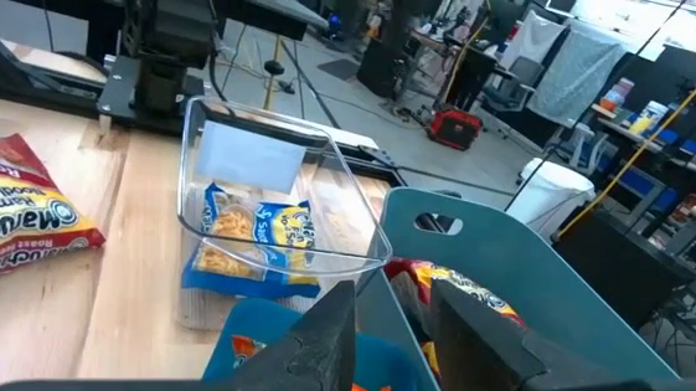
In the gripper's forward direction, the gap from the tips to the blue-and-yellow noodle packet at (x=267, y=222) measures 263 millimetres.
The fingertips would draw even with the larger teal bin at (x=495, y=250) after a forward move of 305 millimetres.
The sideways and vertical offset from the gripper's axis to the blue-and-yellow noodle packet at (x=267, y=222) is 100 millimetres left and 77 millimetres down.
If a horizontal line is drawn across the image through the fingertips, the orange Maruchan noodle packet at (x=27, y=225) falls above it.
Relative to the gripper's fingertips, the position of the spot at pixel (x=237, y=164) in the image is higher.
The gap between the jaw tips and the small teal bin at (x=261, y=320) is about 169 millimetres.
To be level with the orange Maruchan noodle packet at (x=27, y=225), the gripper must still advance 157 millimetres.
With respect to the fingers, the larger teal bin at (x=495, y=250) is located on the right.
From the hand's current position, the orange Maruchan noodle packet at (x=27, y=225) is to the left.
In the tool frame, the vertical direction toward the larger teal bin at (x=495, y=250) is down.
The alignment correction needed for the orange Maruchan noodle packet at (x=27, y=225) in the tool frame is 237 millimetres left and 39 millimetres down.
